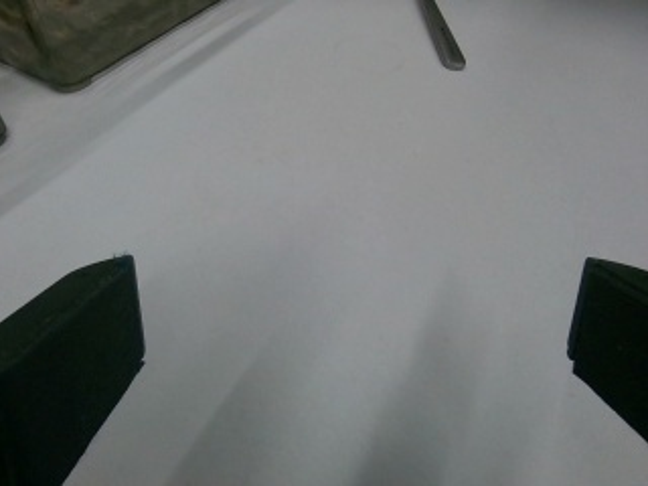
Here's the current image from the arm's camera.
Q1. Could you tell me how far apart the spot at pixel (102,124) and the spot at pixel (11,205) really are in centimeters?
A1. That's roughly 5.3 cm.

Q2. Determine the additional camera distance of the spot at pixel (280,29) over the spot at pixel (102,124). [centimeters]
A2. Around 6.5 cm deeper.

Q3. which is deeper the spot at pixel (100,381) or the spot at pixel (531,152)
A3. The spot at pixel (531,152) is further.

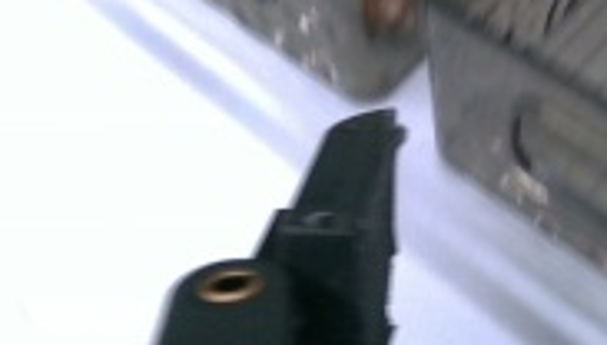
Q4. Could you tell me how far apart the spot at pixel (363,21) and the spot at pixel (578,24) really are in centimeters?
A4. That's roughly 8.7 cm.

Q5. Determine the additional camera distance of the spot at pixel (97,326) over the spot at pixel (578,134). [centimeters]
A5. Around 7.1 cm deeper.

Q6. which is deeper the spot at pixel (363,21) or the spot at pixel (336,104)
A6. The spot at pixel (336,104) is further.

